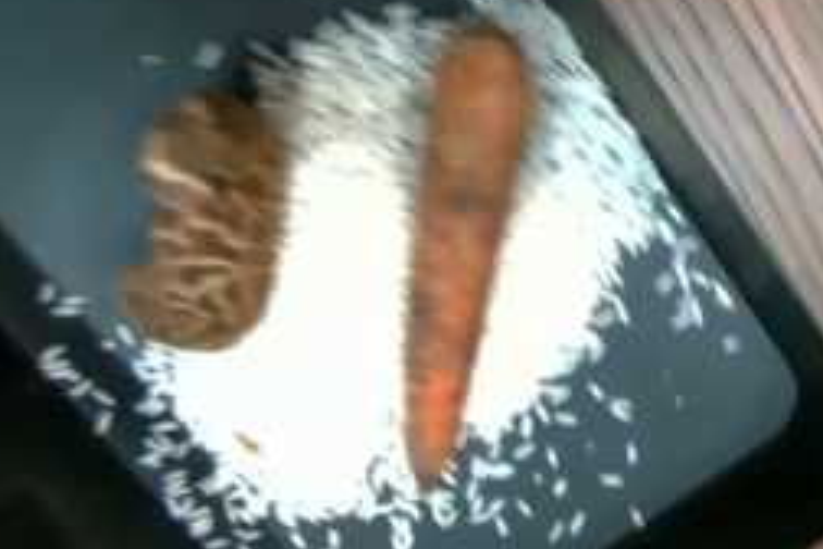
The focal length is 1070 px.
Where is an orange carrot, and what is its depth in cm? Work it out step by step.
Position in the image: (465, 240)
Edges: (413, 248), (494, 260)
Size in the image = √((494 − 413)² + (260 − 248)²) = 82 px
True size ≈ 2.1 cm
Distance = focal length × true size / size in the image = 1070 × 2.1 / 82 = 27.4 cm
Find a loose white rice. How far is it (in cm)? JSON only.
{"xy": [556, 292], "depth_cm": 29.3}
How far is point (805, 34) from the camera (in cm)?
28.9
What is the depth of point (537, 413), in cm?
30.0
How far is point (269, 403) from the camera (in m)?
0.288
